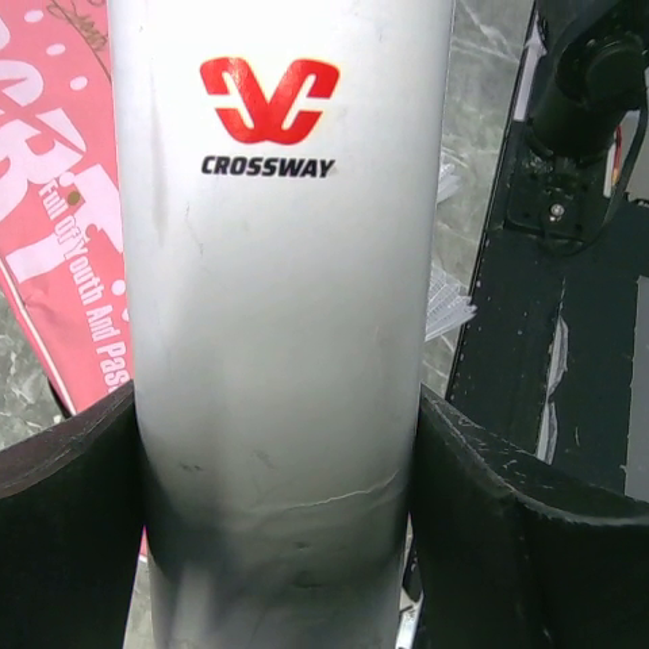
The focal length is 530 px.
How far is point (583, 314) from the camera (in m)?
0.378
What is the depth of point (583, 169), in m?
0.421
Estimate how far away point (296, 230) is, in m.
0.082
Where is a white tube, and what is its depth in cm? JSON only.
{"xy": [279, 219], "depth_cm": 8.1}
